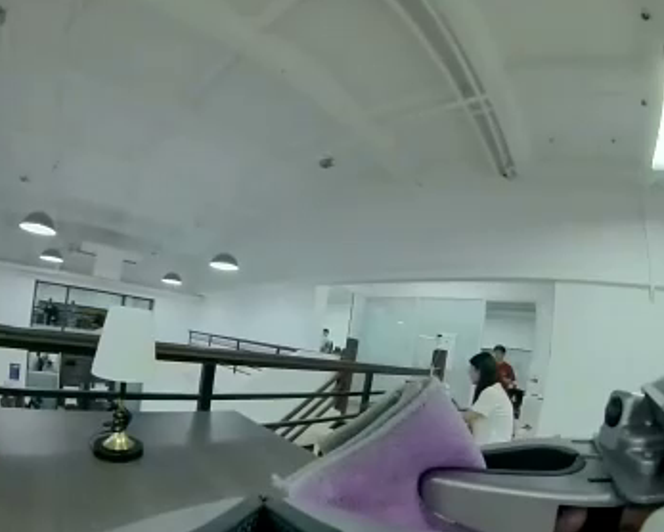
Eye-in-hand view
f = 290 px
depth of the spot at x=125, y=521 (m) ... 0.27
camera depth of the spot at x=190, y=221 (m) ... 5.25
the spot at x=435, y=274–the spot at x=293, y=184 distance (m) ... 2.48
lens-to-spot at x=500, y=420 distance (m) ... 1.67
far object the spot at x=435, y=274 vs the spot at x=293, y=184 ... spot at x=293, y=184
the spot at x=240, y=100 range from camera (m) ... 3.09
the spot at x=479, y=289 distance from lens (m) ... 4.97
